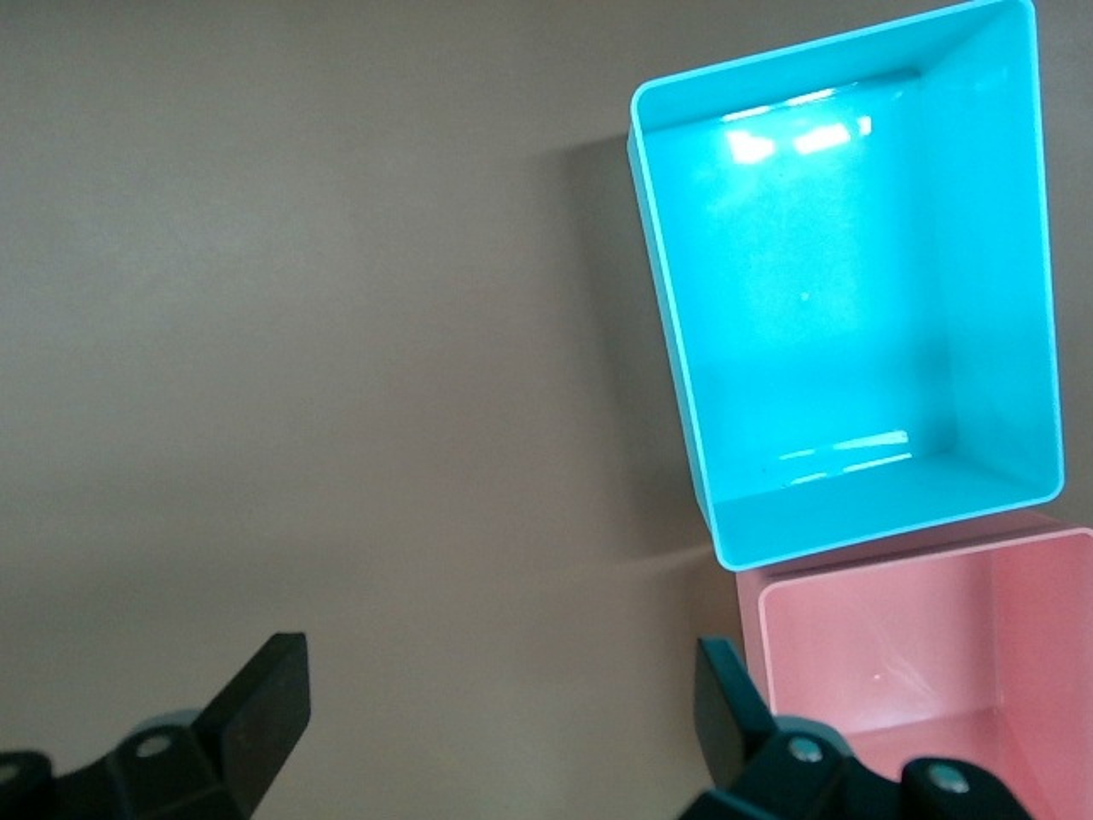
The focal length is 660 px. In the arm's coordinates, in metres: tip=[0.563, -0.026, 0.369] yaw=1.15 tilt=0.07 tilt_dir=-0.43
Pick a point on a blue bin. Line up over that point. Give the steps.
Blue bin: at (839, 292)
Where the gripper would land: (532, 404)
Offset right in the picture ~ 0.241 m
Offset up in the picture ~ 0.084 m
Picture right, in the arm's axes = (cos(yaw), sin(yaw)) = (cos(1.15), sin(1.15)) = (0.408, 0.913)
Picture up, in the arm's axes = (-sin(yaw), cos(yaw)) = (-0.913, 0.408)
Move = offset right * picture right + offset up * picture up = 0.241 * (0.408, 0.913) + 0.084 * (-0.913, 0.408) = (0.022, 0.254) m
Goal = tip + move = (0.563, -0.026) + (0.022, 0.254) = (0.585, 0.228) m
Length of the move = sqrt(0.022**2 + 0.254**2) = 0.255 m
Lined up already (within 0.02 m)? 0.255 >= 0.02, so no
